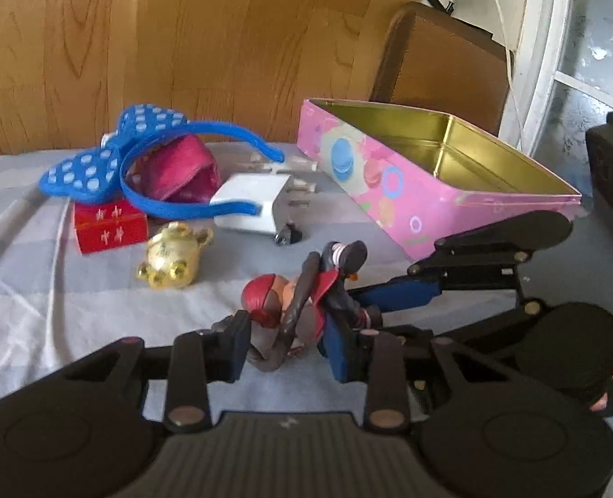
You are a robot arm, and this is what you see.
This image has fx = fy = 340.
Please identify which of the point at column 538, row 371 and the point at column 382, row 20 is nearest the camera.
the point at column 538, row 371
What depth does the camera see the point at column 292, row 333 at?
14.3 centimetres
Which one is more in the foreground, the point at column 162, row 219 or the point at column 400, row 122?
the point at column 162, row 219
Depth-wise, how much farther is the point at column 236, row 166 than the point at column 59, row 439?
31.4 centimetres
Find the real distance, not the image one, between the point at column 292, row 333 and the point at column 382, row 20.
47.7 centimetres
